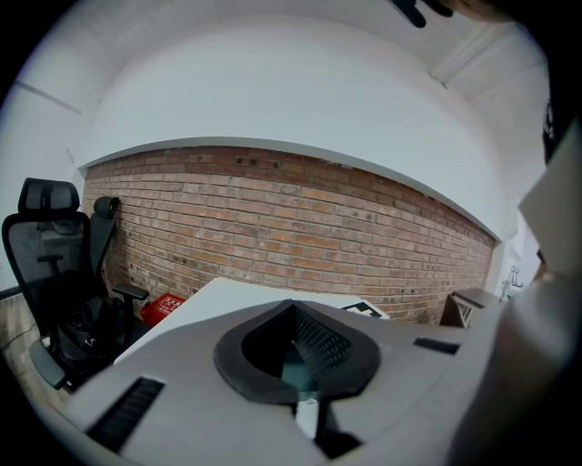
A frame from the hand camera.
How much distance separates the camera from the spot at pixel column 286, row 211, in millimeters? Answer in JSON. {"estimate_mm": 667}
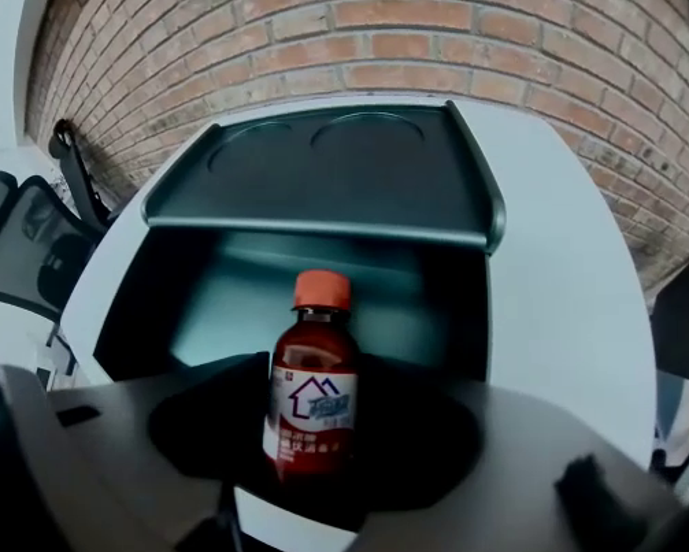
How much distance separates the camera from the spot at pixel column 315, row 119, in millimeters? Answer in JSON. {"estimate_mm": 151}
